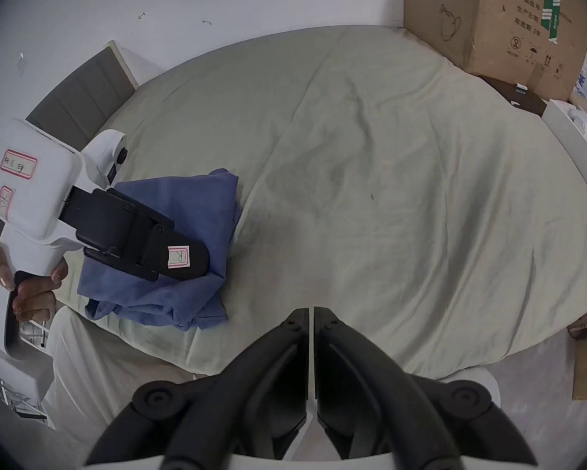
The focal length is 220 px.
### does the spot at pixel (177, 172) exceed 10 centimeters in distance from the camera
Yes

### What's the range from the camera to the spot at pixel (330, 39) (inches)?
20.4 inches

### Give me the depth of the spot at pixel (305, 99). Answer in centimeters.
33.1 centimeters

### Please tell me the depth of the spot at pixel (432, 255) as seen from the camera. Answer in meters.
0.176 meters

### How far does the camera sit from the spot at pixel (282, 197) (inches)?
9.5 inches

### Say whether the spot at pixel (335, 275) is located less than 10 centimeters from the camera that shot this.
No

